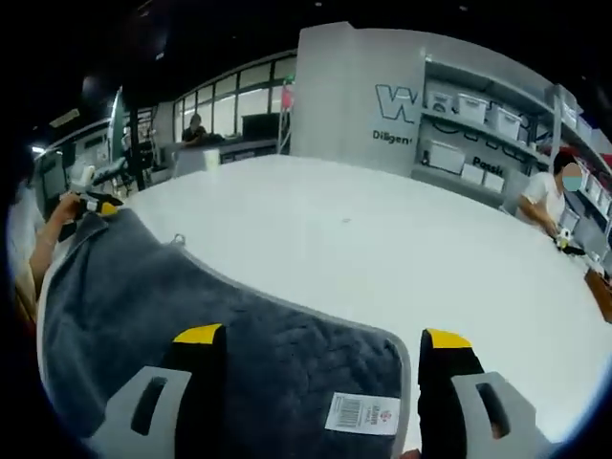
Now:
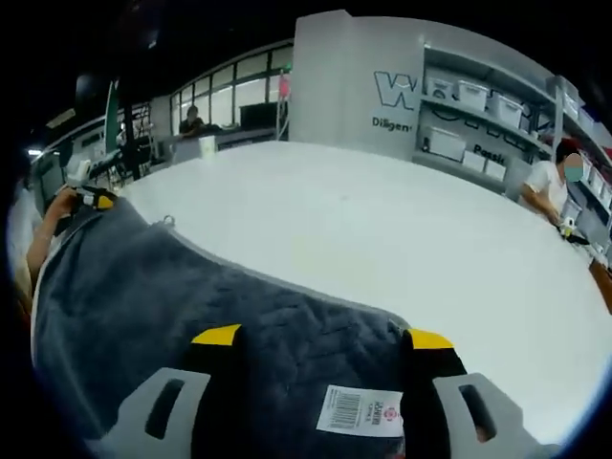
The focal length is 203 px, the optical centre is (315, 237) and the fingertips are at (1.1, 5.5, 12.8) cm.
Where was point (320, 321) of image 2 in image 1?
[326, 339]
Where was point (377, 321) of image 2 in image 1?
[375, 339]
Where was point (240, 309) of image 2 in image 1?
[257, 330]
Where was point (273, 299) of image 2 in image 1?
[284, 321]
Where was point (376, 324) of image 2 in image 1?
[374, 342]
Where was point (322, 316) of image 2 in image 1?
[328, 336]
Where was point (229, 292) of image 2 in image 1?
[244, 313]
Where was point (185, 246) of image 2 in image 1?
[199, 268]
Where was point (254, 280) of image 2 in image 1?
[266, 302]
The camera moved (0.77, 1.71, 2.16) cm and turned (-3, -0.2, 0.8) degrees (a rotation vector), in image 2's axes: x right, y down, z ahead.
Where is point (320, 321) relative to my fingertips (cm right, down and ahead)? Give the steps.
Match in image 1: (326, 339)
Lens distortion: small
Without the rotation = (326, 339) rotated by (3, 0.2, -0.8) degrees = (328, 326)
Disparity in x = 328 - 320 = 8 px, too small to triangulate
Depth by eye ≈ 13.7 cm
Right of the camera ≈ 0.3 cm
Down from the camera ≈ 6.0 cm
Offset = (right, down, depth) - fingertips = (0.3, 6.0, 13.7) - (1.1, 5.5, 12.8) = (-0.8, 0.5, 0.9) cm
Between the fingers? maybe
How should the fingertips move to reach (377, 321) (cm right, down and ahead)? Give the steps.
Match in image 1: (375, 339)
Lens distortion: too large to triangulate
Depth by eye ≈ 13.7 cm
Right of the camera ≈ 4.6 cm
Down from the camera ≈ 6.2 cm
Offset = (right, down, depth) - fingertips = (4.6, 6.2, 13.7) - (1.1, 5.5, 12.8) = (3.5, 0.7, 0.9) cm
Between the fingers? maybe
